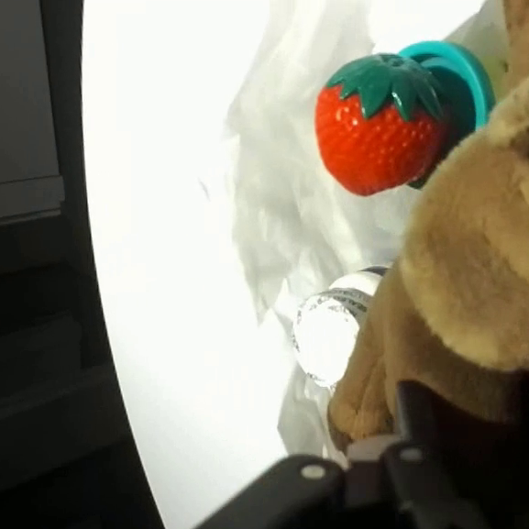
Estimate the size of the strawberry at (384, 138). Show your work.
True size ~ 4.2 cm
Endpoints: (361, 58), (398, 186)
Apparent size = sqrt((398 - 361)**2 + (186 - 58)**2) = 133 px
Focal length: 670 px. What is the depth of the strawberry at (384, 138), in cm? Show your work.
Distance from the camera = focal length * true size / apparent size = 670 * 4.2 / 133 = 21.2 cm
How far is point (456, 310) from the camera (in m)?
0.138
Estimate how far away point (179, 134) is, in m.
0.442
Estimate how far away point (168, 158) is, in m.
0.461
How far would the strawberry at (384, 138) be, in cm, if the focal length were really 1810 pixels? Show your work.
Distance from the camera = focal length * true size / apparent size = 1810 * 4.2 / 133 = 57.2 cm
